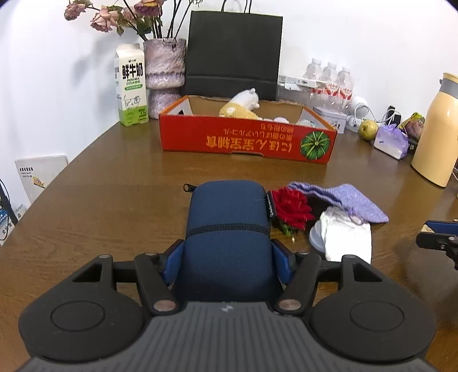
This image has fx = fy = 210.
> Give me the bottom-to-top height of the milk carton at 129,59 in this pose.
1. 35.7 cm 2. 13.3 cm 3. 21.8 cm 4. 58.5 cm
3
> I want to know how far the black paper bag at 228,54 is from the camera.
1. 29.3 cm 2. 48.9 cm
2
